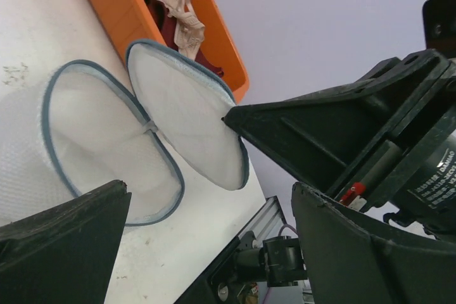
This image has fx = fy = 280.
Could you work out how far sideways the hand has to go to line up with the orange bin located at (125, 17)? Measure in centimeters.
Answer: 13.5 cm to the left, roughly.
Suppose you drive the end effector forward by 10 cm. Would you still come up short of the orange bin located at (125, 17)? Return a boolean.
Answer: true
